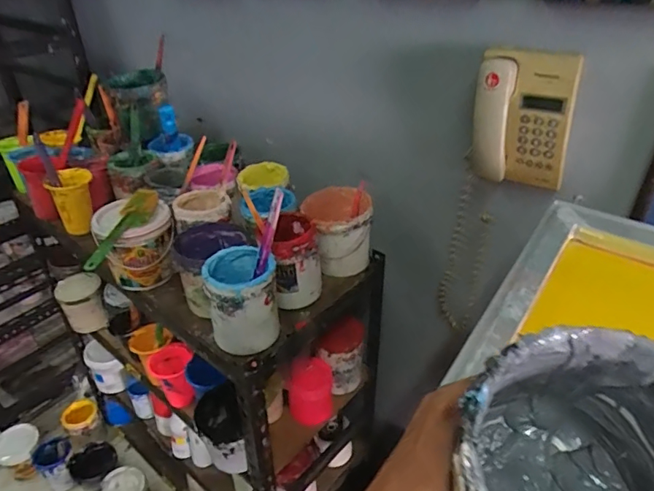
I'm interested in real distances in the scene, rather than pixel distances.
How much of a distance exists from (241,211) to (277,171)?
6.12 inches

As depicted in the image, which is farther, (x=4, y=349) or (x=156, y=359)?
(x=4, y=349)

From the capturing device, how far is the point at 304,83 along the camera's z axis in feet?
3.782

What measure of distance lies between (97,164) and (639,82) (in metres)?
1.014

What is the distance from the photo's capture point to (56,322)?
1.937m

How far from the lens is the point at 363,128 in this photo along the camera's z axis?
4.008 feet

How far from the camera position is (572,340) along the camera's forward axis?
0.235 meters

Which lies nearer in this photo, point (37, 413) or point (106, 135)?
point (106, 135)

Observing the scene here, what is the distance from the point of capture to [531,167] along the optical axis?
0.708 metres

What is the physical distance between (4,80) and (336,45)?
1463mm

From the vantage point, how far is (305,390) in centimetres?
93.1

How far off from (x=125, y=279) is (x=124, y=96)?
1.452ft

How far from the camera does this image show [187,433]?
3.823ft

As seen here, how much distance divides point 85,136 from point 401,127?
30.15 inches

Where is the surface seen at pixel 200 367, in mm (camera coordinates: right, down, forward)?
(-241, 232, 927)

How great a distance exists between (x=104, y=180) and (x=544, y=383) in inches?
38.20

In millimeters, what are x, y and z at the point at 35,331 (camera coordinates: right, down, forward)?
(-1153, 339, 1930)

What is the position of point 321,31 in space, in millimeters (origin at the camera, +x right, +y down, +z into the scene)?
(-11, -436, 992)

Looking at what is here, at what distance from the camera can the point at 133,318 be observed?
1.036m

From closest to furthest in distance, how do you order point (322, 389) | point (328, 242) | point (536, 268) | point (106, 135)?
point (536, 268)
point (328, 242)
point (322, 389)
point (106, 135)

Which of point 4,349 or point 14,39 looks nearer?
point 14,39

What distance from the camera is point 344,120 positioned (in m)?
1.209

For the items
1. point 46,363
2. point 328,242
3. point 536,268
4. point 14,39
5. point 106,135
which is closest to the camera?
point 536,268
